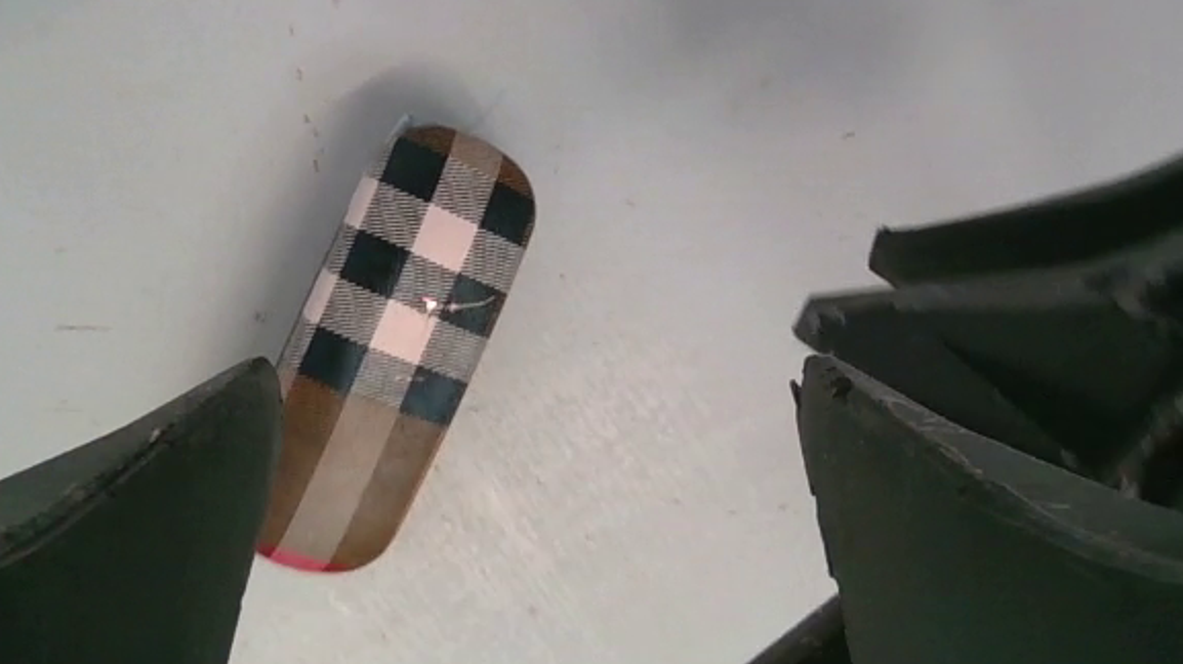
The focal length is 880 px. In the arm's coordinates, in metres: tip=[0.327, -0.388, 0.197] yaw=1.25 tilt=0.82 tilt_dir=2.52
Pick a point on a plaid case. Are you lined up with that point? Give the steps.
Plaid case: at (382, 349)
Going straight down, the gripper lands at: (409, 283)
Offset right in the picture ≈ -0.009 m
Offset up in the picture ≈ -0.021 m
Picture right, in the arm's axes = (cos(yaw), sin(yaw)) = (cos(1.25), sin(1.25)) = (0.315, 0.949)
Picture up, in the arm's axes = (-sin(yaw), cos(yaw)) = (-0.949, 0.315)
Move = offset right × picture right + offset up × picture up = -0.009 × (0.315, 0.949) + (-0.021) × (-0.949, 0.315) = (0.017, -0.015) m
New position = tip + move = (0.327, -0.388) + (0.017, -0.015) = (0.344, -0.403) m
Distance to move = √(0.017² + (-0.015)²) = 0.023 m
Lined up (within 0.02 m)? 0.023 ≥ 0.02, so no
